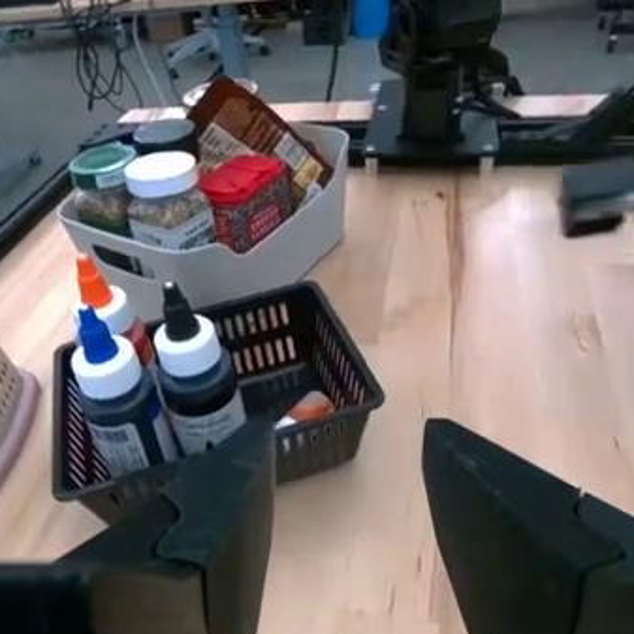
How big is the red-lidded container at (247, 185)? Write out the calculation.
True size ≈ 6.4 cm
Edge pixels: (237, 156), (264, 238)
Size in the image = sqrt((264 - 237)^2 + (238 - 156)^2) = 86 px
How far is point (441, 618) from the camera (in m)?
0.260
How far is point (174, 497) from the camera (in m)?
0.075
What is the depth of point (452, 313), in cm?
41.8
